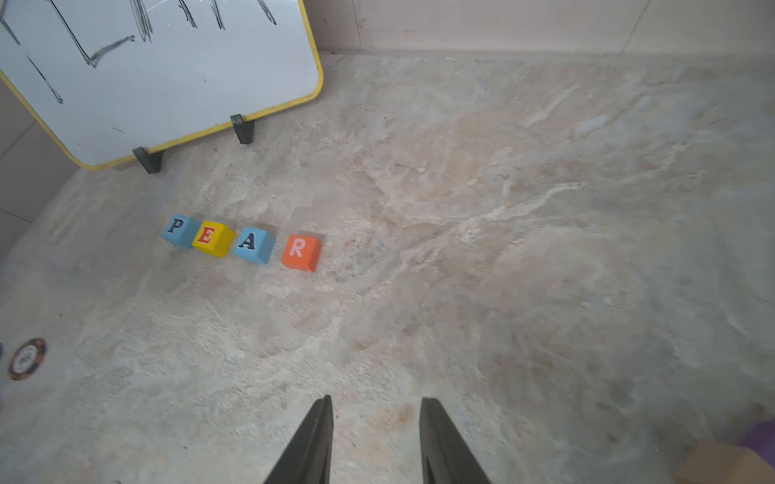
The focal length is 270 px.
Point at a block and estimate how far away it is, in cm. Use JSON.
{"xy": [302, 249], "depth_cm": 27.1}
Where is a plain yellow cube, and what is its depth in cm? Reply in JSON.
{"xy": [214, 237], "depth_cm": 29.5}
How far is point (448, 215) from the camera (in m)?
0.266
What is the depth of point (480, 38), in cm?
36.4
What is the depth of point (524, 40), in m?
0.349
